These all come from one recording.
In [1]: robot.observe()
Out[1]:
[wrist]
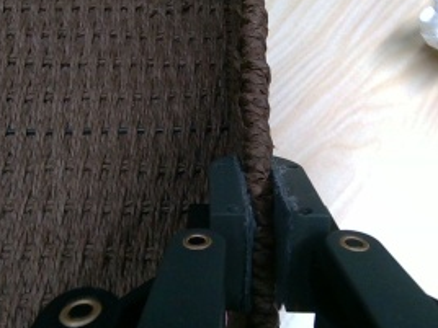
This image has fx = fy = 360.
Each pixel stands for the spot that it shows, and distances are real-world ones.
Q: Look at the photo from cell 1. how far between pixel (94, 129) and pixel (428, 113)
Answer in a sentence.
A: The distance of pixel (94, 129) from pixel (428, 113) is about 224 mm.
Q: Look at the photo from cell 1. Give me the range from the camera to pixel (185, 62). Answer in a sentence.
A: The camera depth at pixel (185, 62) is 205 mm.
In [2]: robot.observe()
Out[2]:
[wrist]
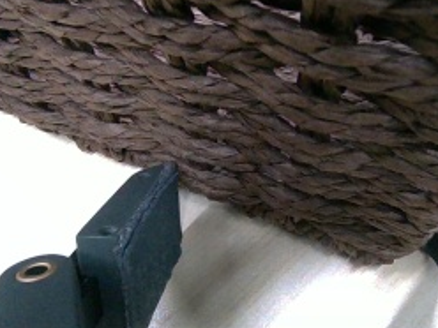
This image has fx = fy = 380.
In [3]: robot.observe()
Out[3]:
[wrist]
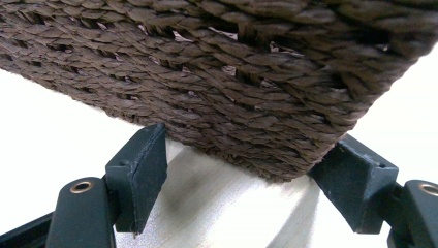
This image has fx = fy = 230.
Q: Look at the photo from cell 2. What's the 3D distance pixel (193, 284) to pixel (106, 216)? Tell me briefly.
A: Straight-line distance, pixel (193, 284) to pixel (106, 216): 42 mm.
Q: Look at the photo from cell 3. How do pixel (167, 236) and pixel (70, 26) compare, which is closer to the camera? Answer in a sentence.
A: Of the two, pixel (167, 236) and pixel (70, 26), the one nearest the camera is pixel (70, 26).
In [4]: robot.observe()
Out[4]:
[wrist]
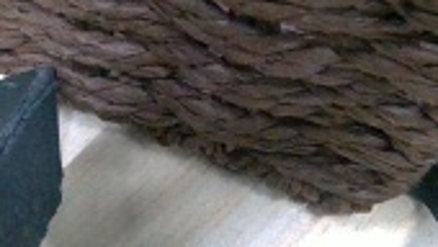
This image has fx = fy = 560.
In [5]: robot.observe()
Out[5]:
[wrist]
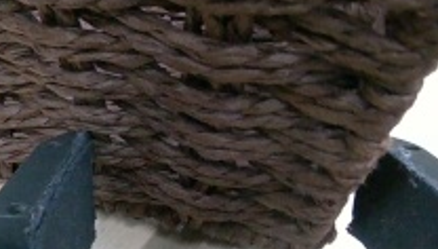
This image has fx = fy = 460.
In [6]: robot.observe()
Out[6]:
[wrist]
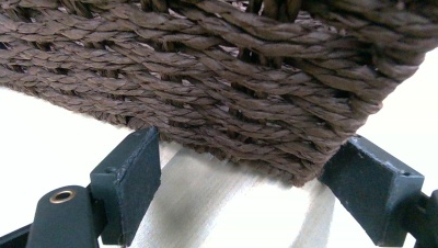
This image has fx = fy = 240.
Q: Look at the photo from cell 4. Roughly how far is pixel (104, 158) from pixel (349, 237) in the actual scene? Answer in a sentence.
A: The real-world distance between pixel (104, 158) and pixel (349, 237) is approximately 51 mm.
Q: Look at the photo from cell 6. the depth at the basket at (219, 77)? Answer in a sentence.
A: The range from the camera to the basket at (219, 77) is 74 mm.
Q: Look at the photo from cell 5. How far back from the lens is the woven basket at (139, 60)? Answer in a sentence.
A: The camera depth at the woven basket at (139, 60) is 93 mm.
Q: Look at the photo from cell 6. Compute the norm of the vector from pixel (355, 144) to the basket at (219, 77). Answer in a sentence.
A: The real-world distance between pixel (355, 144) and the basket at (219, 77) is approximately 51 mm.
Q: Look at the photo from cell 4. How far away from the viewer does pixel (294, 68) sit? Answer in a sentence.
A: The camera sees pixel (294, 68) at a depth of 78 mm.
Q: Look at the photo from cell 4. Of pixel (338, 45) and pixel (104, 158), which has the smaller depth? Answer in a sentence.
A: Of pixel (104, 158) and pixel (338, 45), the one nearer the lens is pixel (338, 45).
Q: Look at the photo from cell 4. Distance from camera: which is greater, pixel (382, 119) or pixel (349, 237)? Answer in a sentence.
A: Comparing how far pixel (382, 119) and pixel (349, 237) are from the camera, the farther is pixel (349, 237).
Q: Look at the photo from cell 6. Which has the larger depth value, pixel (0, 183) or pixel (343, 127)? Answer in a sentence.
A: Checking pixel (0, 183) against pixel (343, 127), the farther from the camera turns out to be pixel (0, 183).
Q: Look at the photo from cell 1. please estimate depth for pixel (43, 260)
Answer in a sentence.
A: The camera sees pixel (43, 260) at a depth of 177 mm.
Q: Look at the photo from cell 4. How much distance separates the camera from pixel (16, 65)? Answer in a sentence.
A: In camera coordinates, pixel (16, 65) has a depth of 112 mm.
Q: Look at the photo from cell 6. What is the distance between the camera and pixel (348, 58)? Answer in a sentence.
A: Pixel (348, 58) is at a depth of 56 mm.
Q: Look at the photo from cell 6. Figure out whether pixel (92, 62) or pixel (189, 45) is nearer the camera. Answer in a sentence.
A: From the camera's viewpoint, the closer of pixel (189, 45) and pixel (92, 62) is pixel (189, 45).
